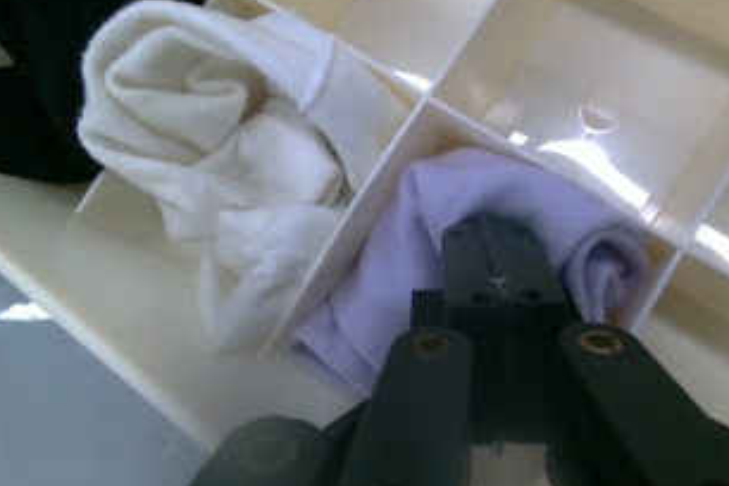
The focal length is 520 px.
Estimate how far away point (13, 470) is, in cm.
17.0
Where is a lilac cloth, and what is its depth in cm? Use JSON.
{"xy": [465, 184], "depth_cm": 9.4}
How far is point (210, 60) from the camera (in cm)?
10.4
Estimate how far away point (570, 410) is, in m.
0.07
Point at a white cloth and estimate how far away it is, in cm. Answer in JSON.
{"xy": [239, 117], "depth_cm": 11.6}
